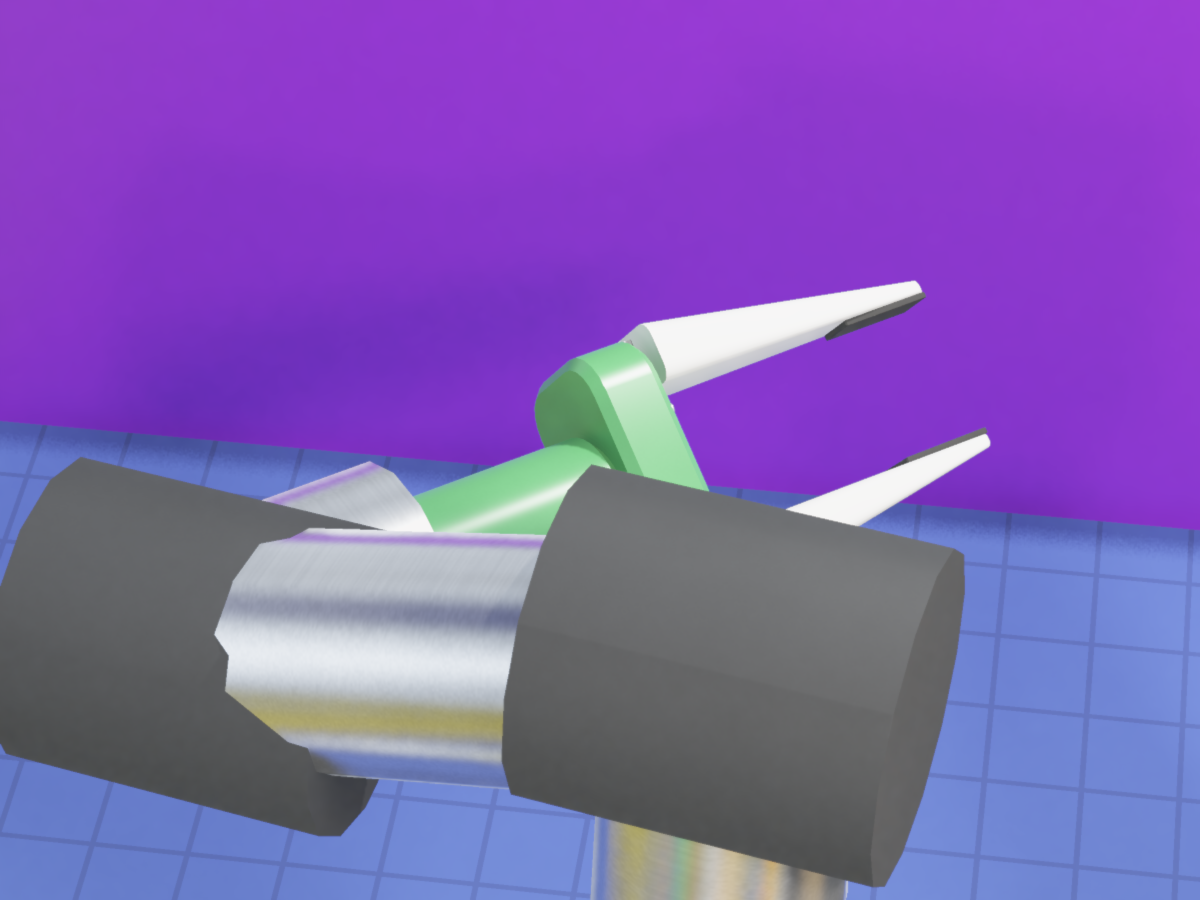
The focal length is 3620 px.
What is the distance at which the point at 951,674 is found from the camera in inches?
41.55

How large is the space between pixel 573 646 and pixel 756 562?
2.17 inches

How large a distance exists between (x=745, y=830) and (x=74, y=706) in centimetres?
23.1

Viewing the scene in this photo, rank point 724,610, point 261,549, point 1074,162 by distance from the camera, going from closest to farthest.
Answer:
point 724,610 < point 261,549 < point 1074,162

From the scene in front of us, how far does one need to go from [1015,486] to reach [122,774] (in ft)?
1.931

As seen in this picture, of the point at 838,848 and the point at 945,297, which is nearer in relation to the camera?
the point at 838,848

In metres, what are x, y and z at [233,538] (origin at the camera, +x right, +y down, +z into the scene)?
(-0.112, 0.027, 1.106)

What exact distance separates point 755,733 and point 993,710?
0.574 meters

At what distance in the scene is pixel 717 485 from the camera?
1628 millimetres

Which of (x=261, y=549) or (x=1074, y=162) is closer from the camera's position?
(x=261, y=549)

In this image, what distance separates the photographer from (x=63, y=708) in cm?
110.7

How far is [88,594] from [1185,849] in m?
0.562

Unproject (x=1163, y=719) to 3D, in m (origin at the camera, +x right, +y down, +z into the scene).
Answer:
(0.238, 0.114, 1.529)

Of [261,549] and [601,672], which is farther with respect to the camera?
[261,549]

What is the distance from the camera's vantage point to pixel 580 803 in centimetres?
101.5

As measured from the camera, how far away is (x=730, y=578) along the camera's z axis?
986 millimetres

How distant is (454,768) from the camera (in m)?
1.057

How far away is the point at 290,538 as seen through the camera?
1.105 meters

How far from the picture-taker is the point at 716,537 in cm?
99.7

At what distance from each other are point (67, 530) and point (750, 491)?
56.6 cm

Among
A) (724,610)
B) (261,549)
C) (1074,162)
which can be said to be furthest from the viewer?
(1074,162)

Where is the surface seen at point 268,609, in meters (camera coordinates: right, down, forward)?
(-0.099, 0.048, 1.081)

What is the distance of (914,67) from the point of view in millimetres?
1438
